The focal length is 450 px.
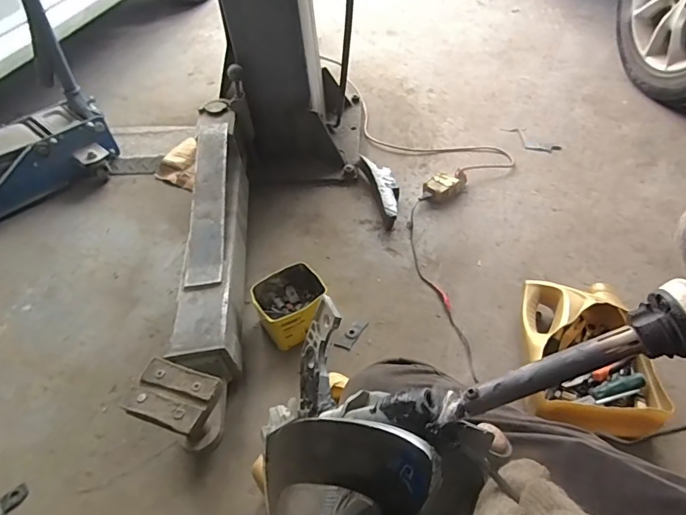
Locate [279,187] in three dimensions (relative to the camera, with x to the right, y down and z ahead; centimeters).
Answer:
(-18.2, -20.4, 134.3)

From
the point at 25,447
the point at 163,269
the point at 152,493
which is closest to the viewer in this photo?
the point at 152,493

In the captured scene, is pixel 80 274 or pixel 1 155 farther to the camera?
pixel 1 155

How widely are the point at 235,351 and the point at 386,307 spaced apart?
320mm

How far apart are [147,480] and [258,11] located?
102.5 centimetres

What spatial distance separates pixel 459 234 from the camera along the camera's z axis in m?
1.112

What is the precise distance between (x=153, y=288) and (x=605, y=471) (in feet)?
3.262

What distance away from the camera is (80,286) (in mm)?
1123

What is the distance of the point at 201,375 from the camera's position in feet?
2.261

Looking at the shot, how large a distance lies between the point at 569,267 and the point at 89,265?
1159 millimetres

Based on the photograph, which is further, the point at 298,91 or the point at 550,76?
the point at 550,76

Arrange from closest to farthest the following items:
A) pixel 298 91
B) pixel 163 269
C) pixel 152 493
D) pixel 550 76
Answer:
1. pixel 152 493
2. pixel 163 269
3. pixel 298 91
4. pixel 550 76

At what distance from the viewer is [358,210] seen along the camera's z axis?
3.991 feet

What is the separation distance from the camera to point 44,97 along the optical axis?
1.412 m

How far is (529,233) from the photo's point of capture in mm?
1104

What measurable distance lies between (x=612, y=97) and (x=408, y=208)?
3.240ft

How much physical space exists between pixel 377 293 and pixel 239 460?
427 mm

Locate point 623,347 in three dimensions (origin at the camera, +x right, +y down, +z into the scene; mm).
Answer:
(113, 36, 175)

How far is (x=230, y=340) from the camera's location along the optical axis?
32.97 inches

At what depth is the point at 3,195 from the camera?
1314 mm

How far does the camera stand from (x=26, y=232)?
1.266 metres

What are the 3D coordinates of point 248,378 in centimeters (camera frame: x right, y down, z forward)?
(-18.1, 23.4, 89.4)

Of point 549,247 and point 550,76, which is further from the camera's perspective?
point 550,76
